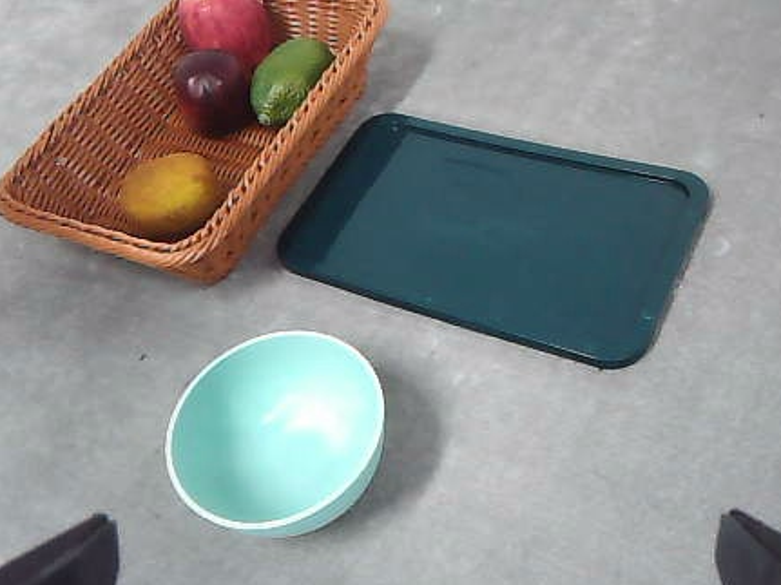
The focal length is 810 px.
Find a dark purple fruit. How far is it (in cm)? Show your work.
Location: (211, 78)
Edges: (177, 96), (249, 88)
Size in pixels = √((249 - 177)² + (96 - 88)²) = 72 px
Physical size ≈ 5.4 cm
Distance = focal length · physical size / size in pixels = 810 · 5.4 / 72 = 60.8 cm
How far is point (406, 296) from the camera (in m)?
0.538
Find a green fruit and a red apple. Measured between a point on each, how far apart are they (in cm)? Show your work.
Green fruit: at (296, 64), depth ≈ 60.4 cm
Red apple: at (223, 15), depth ≈ 63.5 cm
Gap across the image ≈ 7.7 cm
Depth gap = 63.5 - 60.4 = 3.1 cm
Distance = √(gap across the image² + depth gap²) = √(7.7² + 3.1²) = 8.3 cm
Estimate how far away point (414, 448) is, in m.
0.477
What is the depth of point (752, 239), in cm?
52.0
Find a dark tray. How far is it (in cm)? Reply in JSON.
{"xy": [533, 245], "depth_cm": 54.4}
